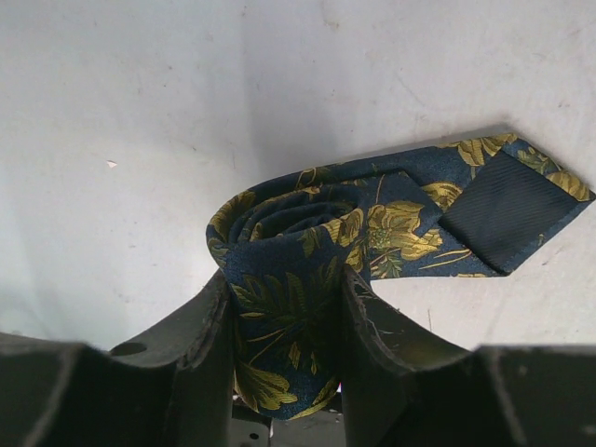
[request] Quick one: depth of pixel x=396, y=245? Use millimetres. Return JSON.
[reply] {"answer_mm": 184}
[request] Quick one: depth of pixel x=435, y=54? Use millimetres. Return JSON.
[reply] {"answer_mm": 159}
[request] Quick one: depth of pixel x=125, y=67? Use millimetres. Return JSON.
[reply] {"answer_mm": 176}
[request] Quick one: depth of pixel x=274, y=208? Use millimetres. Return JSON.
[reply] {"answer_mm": 147}
